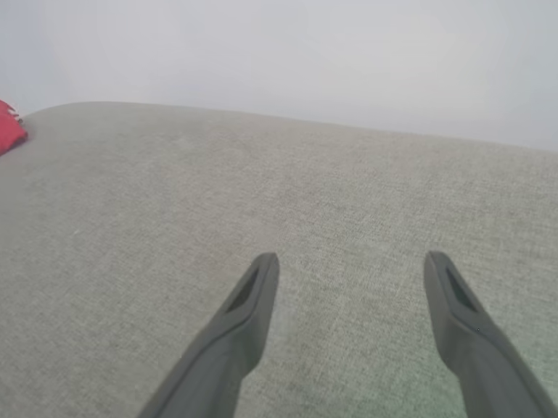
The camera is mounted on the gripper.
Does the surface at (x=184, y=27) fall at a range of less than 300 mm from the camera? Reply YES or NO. NO.
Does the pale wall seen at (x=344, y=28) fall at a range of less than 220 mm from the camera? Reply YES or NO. NO.
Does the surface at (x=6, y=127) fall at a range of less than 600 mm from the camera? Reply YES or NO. YES.
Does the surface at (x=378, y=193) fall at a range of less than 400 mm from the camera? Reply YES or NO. YES.
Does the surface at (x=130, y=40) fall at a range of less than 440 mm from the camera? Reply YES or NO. NO.
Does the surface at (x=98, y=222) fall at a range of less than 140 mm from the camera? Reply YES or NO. NO.
